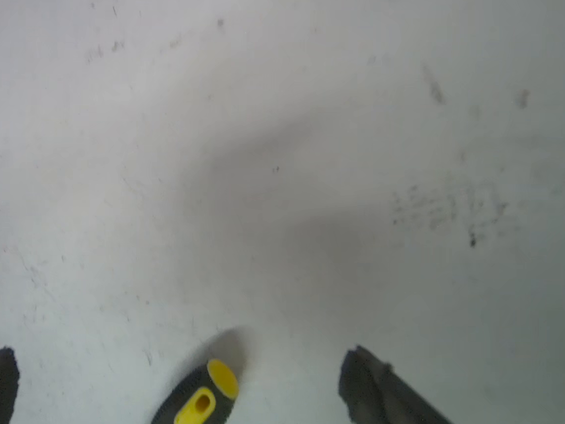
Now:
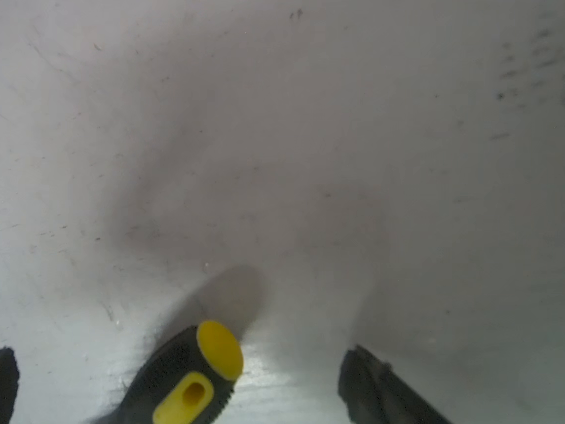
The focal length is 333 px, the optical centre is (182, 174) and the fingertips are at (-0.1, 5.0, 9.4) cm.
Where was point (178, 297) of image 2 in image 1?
[198, 347]
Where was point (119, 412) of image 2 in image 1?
out of view
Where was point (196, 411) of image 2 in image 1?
[204, 417]
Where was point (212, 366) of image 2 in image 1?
[216, 384]
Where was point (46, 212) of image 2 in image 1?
[115, 282]
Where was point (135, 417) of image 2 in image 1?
out of view
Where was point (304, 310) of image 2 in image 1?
[282, 359]
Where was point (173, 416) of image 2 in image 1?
[188, 420]
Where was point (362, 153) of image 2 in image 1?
[315, 252]
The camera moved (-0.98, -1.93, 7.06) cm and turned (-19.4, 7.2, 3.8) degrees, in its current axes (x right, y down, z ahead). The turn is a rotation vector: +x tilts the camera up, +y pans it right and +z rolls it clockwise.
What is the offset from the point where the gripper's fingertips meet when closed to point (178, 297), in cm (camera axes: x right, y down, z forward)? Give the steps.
In image 1: (198, 347)
Lens distortion: small, but non-square pixels can throw off triangulation
Depth ≈ 12.1 cm
Right of the camera ≈ -0.1 cm
Down from the camera ≈ 4.2 cm
Offset = (right, down, depth) - fingertips = (-0.1, 4.2, 12.1) - (-0.1, 5.0, 9.4) = (0.0, -0.8, 2.7) cm
Between the fingers? no
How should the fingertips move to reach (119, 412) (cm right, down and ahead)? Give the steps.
In image 1: out of view, so can't triangulate
Depth ≈ 11.2 cm
Right of the camera ≈ -2.1 cm
Down from the camera ≈ 7.5 cm
Offset = (right, down, depth) - fingertips = (-2.1, 7.5, 11.2) - (-0.1, 5.0, 9.4) = (-2.0, 2.5, 1.8) cm
Between the fingers? no
